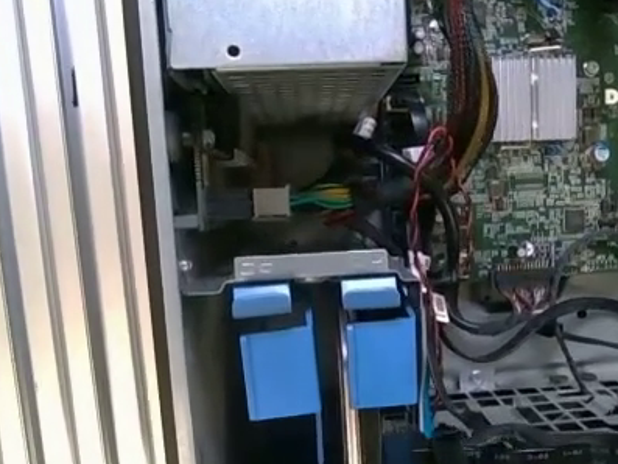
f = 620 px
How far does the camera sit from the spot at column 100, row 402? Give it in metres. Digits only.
0.336

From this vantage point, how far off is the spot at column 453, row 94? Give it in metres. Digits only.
0.253

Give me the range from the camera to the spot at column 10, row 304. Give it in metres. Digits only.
0.332

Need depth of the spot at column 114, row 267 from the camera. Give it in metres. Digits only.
0.334

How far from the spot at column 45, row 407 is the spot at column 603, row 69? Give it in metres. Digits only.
0.343

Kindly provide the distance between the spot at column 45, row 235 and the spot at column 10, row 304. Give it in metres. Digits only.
0.040

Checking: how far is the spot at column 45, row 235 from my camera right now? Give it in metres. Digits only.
0.331

